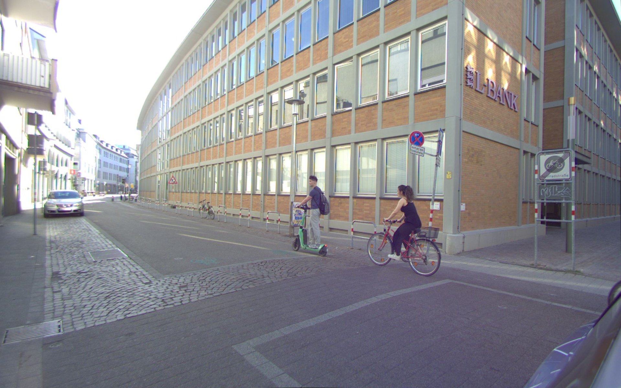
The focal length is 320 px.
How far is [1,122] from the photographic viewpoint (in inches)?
433

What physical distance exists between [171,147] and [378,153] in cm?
2777

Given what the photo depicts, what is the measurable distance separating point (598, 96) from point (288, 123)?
69.7 feet

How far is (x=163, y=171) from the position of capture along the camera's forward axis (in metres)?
35.4

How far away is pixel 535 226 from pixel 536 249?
13.2 ft

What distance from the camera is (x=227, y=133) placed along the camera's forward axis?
69.0ft

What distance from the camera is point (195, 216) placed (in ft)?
64.4

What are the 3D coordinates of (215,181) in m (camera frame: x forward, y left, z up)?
(23.01, 6.50, 0.59)

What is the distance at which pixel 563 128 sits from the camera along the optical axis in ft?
58.1

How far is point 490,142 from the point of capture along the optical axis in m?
10.6

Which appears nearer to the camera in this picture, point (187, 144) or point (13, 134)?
point (13, 134)

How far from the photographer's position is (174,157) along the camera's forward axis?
104ft

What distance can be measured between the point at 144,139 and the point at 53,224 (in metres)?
43.5

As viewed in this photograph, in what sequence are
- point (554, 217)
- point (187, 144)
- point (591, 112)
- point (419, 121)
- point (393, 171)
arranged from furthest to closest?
1. point (187, 144)
2. point (554, 217)
3. point (591, 112)
4. point (393, 171)
5. point (419, 121)

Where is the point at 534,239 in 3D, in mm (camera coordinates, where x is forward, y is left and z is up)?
(11599, -8248, -1721)

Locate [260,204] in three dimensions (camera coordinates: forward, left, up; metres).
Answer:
(17.28, 2.47, -0.73)

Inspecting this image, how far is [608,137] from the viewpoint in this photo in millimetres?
23412

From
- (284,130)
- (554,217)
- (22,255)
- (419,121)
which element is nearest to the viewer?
(22,255)

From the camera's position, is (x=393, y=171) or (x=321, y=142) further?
(x=321, y=142)

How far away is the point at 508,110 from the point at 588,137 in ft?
41.5

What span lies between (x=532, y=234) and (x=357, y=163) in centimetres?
744

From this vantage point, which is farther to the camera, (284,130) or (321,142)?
(284,130)

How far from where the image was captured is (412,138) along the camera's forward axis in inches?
312
